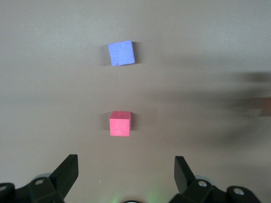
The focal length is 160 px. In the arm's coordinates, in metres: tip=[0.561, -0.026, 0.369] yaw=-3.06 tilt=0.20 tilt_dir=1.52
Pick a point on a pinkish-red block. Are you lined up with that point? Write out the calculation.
Pinkish-red block: pixel (120, 124)
Where the gripper would land: (136, 89)
Error right in the image: about -0.049 m
Error up in the image: about -0.096 m
Image right, in the arm's axes = (cos(yaw), sin(yaw)) = (cos(-3.06), sin(-3.06)) = (-0.997, -0.082)
Image up, in the arm's axes = (-sin(yaw), cos(yaw)) = (0.082, -0.997)
Move = error right * image right + error up * image up = -0.049 * (-0.997, -0.082) + (-0.096) * (0.082, -0.997) = (0.041, 0.100) m
Target = tip + move = (0.561, -0.026) + (0.041, 0.100) = (0.602, 0.074) m
Length of the move = sqrt(0.041^2 + 0.100^2) = 0.108 m
Lined up (within 0.02 m)? 0.108 >= 0.02, so no
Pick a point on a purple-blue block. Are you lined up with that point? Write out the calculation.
Purple-blue block: pixel (122, 53)
Where the gripper would land: (136, 89)
Error right in the image: about -0.031 m
Error up in the image: about 0.112 m
Image right, in the arm's axes = (cos(yaw), sin(yaw)) = (cos(-3.06), sin(-3.06)) = (-0.997, -0.082)
Image up, in the arm's axes = (-sin(yaw), cos(yaw)) = (0.082, -0.997)
Move = error right * image right + error up * image up = -0.031 * (-0.997, -0.082) + 0.112 * (0.082, -0.997) = (0.040, -0.109) m
Target = tip + move = (0.561, -0.026) + (0.040, -0.109) = (0.601, -0.135) m
Length of the move = sqrt(0.040^2 + (-0.109)^2) = 0.116 m
Lined up (within 0.02 m)? 0.116 >= 0.02, so no
